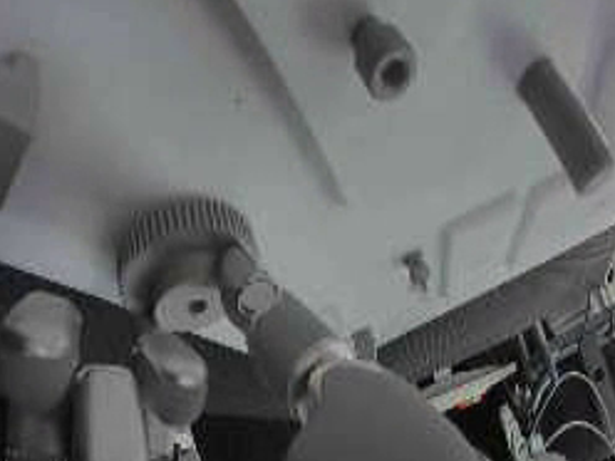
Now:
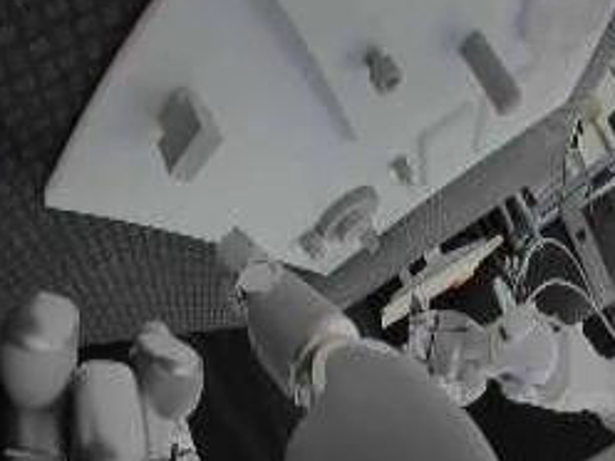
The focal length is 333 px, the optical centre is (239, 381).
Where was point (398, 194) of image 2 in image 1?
[407, 299]
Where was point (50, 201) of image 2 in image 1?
out of view
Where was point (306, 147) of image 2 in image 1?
[267, 201]
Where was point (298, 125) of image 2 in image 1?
[249, 159]
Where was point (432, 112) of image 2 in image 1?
[465, 193]
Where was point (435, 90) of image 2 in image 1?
[472, 149]
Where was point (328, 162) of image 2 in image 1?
[307, 233]
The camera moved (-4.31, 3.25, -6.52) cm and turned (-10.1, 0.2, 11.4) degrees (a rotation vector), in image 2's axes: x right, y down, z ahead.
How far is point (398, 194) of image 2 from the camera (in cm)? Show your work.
In image 1: (407, 299)
Lens distortion: too large to triangulate
Estimated depth ≈ 30.4 cm
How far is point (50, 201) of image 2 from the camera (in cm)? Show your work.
In image 1: out of view, so can't triangulate
Estimated depth ≈ 12.6 cm
